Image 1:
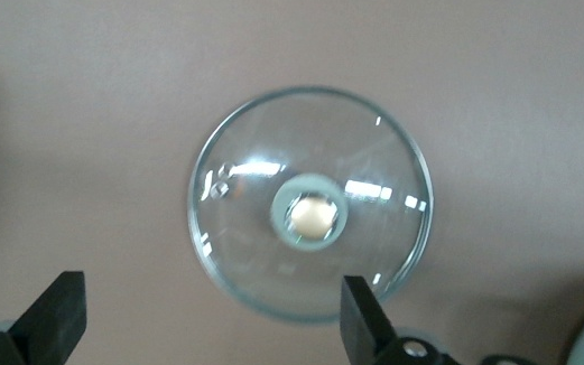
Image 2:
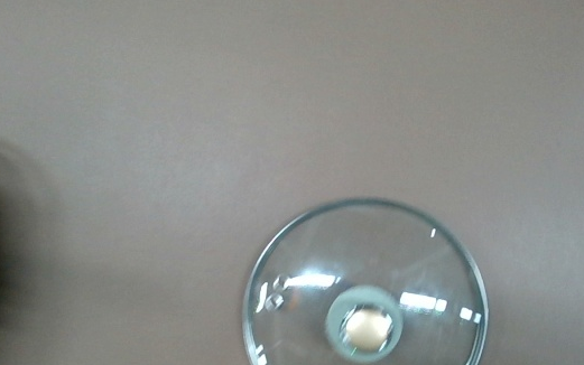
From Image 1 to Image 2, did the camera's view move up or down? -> up
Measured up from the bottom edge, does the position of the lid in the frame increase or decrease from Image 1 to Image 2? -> decrease
